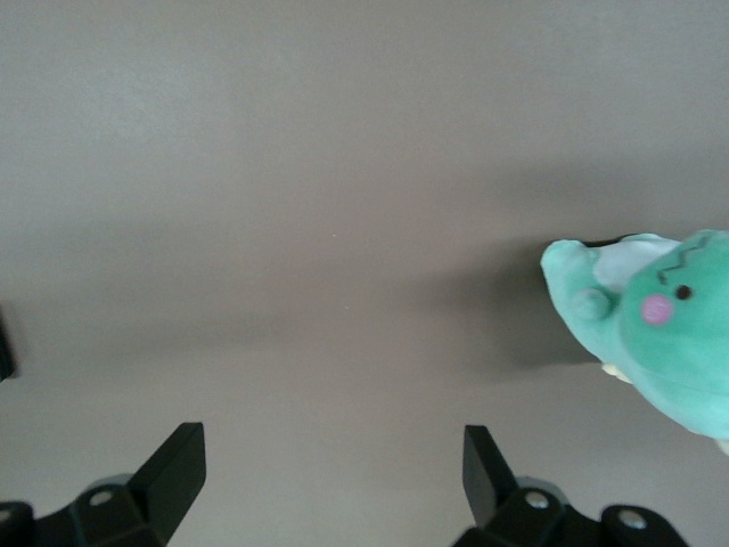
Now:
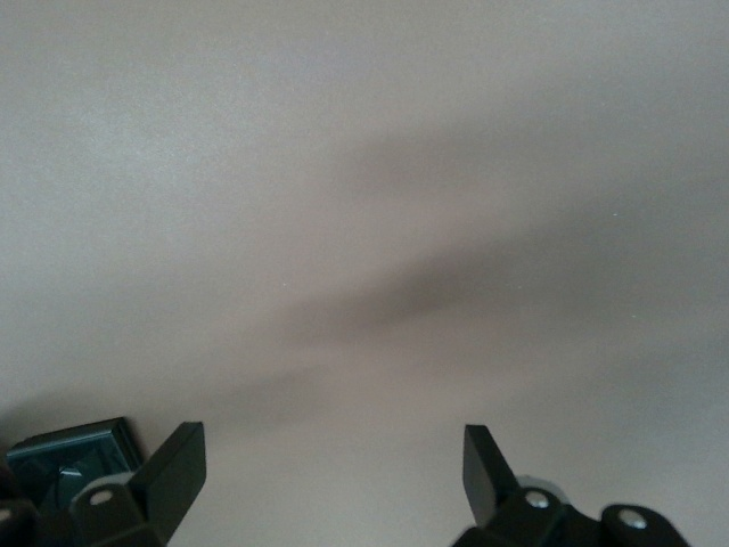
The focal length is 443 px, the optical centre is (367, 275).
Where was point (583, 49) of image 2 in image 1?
[315, 124]
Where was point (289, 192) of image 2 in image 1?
[119, 174]
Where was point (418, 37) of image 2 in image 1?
[209, 94]
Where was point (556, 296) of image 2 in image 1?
[292, 281]
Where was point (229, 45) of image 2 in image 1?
[88, 73]
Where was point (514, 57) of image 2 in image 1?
[270, 119]
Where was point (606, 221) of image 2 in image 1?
[327, 238]
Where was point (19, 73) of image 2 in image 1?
out of view
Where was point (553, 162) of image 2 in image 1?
[292, 191]
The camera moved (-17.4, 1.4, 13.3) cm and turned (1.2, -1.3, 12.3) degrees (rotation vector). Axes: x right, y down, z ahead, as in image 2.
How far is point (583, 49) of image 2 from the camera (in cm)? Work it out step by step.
In image 1: (315, 124)
Lens distortion: small
Without the rotation = (315, 124) rotated by (-1.2, 1.3, -12.3) degrees = (296, 148)
Parallax in x = 296 - 583 = -287 px
Pixels from centre = 296 - 367 = -71 px
Depth = (focal length × move right - pixels from centre × move ahead) / parallax = (443 × (-17.4) - (-71) × 13.3) / (-287) = (-7708.2 - (-944.3)) / (-287) = -6763.9 / (-287) = 23.6 cm
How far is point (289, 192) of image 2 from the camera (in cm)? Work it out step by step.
In image 1: (119, 174)
Lens distortion: small
Without the rotation = (119, 174) rotated by (-1.2, 1.3, -12.3) degrees = (118, 238)
Parallax in x = 118 - 289 = -171 px
Pixels from centre = 118 - 367 = -249 px
Depth = (focal length × move right - pixels from centre × move ahead) / parallax = (443 × (-17.4) - (-249) × 13.3) / (-171) = (-7708.2 - (-3311.7)) / (-171) = -4396.5 / (-171) = 25.7 cm
